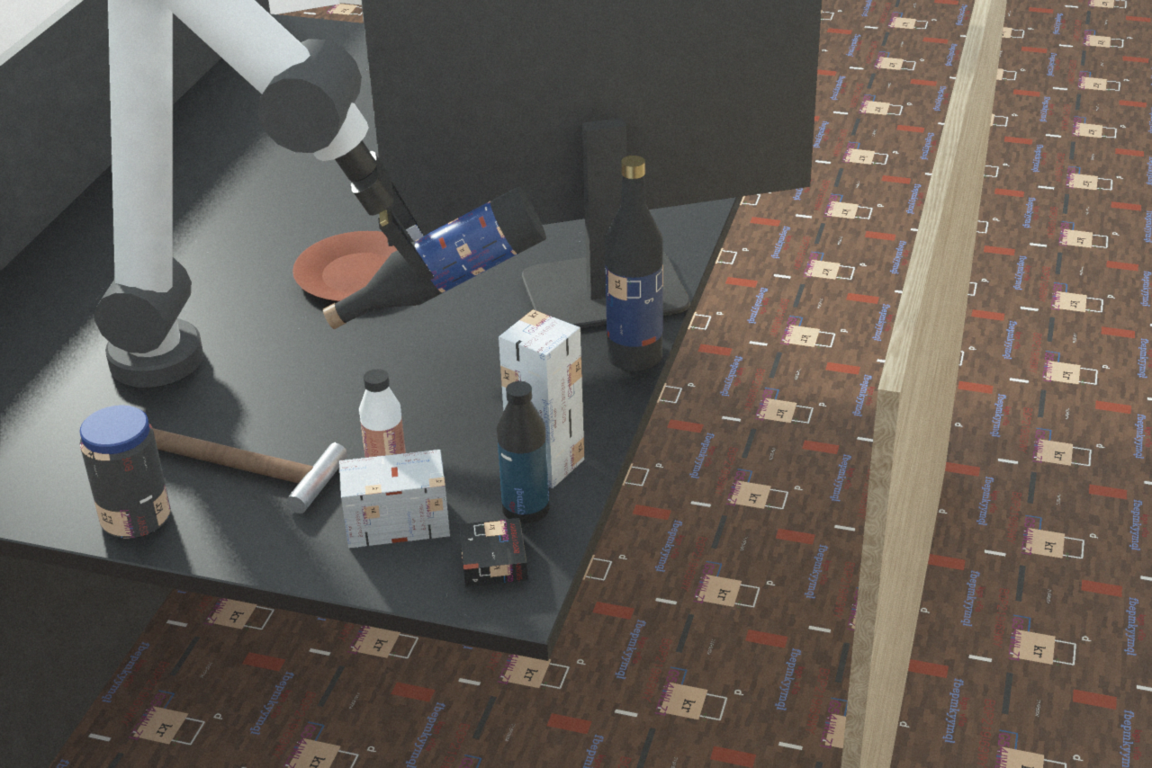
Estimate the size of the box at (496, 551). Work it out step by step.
Real size ~ 7.3 cm
Endpoints: (461, 555), (524, 548)
Size in pixels = sqrt((524 - 461)**2 + (555 - 548)**2) = 63 px
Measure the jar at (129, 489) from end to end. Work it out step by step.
Real size ~ 16.2 cm
Endpoints: (108, 406), (141, 536)
Size in pixels = sqrt((141 - 108)**2 + (536 - 406)**2) = 134 px
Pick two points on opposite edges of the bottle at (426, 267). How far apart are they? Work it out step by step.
Real size ~ 30.9 cm
Endpoints: (327, 319), (534, 211)
Size in pixels = sqrt((534 - 327)**2 + (319 - 211)**2) = 233 px
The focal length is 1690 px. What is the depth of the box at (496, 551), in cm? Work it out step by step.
Depth = focal length * real size / size in pixels = 1690 * 7.3 / 63 = 195.8 cm
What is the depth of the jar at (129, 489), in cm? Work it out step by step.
Depth = focal length * real size / size in pixels = 1690 * 16.2 / 134 = 204.3 cm
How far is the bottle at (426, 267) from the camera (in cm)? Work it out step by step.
Depth = focal length * real size / size in pixels = 1690 * 30.9 / 233 = 224.1 cm
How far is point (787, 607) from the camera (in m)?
3.152
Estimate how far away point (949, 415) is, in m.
3.157
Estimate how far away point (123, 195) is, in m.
2.137
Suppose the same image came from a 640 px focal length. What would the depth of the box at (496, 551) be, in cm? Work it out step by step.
Depth = focal length * real size / size in pixels = 640 * 7.3 / 63 = 74.2 cm
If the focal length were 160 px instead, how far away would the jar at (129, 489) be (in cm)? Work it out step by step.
Depth = focal length * real size / size in pixels = 160 * 16.2 / 134 = 19.3 cm
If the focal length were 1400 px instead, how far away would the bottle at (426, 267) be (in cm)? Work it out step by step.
Depth = focal length * real size / size in pixels = 1400 * 30.9 / 233 = 185.7 cm
